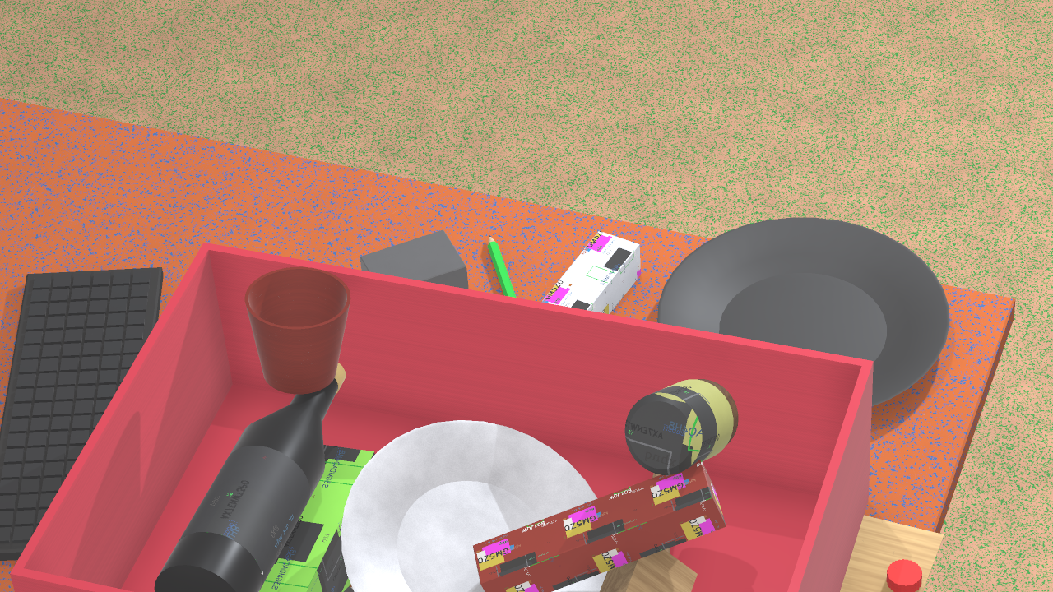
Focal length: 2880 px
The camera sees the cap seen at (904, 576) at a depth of 7.9 feet.
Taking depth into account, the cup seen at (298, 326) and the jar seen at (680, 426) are 1.2 feet apart.
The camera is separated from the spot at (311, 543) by 7.8 feet.
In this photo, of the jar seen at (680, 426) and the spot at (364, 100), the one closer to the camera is the jar seen at (680, 426).
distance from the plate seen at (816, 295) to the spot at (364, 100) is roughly 4.4 feet
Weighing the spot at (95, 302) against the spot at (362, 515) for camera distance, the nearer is the spot at (362, 515).
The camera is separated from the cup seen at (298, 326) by 8.2 feet.
